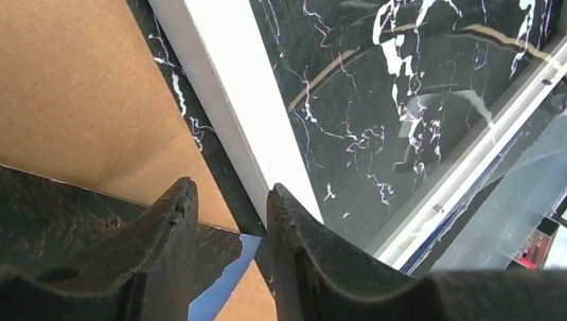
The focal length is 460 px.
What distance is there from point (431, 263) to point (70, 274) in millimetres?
469

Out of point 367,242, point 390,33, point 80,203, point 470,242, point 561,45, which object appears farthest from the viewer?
point 470,242

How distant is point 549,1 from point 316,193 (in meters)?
0.271

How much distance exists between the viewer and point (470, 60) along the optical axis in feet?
1.062

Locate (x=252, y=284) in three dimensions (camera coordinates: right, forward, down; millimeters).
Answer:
(-17, 251, 67)

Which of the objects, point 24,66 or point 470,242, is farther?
point 470,242

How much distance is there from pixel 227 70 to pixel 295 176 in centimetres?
7.0

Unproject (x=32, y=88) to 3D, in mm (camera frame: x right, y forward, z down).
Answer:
(-69, 118, -20)

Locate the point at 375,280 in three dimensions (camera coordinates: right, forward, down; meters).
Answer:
(0.014, 0.074, 0.019)

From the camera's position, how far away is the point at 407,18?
0.795ft

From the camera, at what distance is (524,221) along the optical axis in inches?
30.60

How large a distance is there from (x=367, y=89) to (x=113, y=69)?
148 mm

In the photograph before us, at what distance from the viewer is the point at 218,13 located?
0.409ft

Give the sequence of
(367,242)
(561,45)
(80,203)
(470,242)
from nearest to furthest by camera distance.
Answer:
(80,203)
(367,242)
(561,45)
(470,242)

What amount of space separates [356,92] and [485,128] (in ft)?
0.578

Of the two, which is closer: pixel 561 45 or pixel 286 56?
pixel 286 56

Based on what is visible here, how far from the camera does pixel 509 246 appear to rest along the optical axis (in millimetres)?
777

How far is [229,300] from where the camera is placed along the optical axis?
24.1cm

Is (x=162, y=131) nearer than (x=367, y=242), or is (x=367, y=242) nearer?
(x=162, y=131)

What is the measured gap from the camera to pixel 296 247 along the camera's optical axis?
3.58 inches

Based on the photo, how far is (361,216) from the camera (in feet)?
1.037

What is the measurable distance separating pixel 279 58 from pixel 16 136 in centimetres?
10.4

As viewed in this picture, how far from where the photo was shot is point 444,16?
0.269 metres
